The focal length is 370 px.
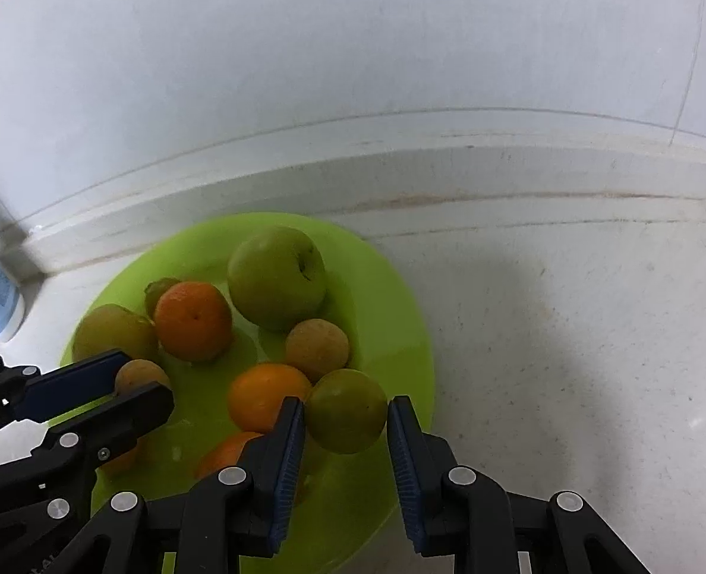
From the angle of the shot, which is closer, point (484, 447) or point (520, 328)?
point (484, 447)

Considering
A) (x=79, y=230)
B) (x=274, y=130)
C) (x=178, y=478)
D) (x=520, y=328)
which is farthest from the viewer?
(x=79, y=230)

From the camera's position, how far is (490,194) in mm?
241

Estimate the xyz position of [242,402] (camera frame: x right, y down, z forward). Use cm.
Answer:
(-4.5, 4.6, 13.8)

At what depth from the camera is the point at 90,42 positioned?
0.142 meters

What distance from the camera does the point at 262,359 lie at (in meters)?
0.181

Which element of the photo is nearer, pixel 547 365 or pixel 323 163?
pixel 547 365

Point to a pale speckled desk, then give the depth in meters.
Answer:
[578, 375], 0.158 meters

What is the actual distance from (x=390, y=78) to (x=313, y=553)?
9.45 inches

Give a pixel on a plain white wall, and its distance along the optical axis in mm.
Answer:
(340, 48), 175 mm

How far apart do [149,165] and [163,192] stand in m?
0.023

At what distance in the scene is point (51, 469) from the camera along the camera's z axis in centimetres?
6.6

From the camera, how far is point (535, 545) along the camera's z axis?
0.061 m

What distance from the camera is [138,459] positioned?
148mm

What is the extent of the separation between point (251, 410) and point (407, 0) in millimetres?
217

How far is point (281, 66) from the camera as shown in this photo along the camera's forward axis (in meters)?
0.182

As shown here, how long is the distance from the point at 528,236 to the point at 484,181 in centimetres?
4.9

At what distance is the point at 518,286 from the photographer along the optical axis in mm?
196

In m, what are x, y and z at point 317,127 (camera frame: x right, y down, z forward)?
(-0.022, -0.101, 0.215)
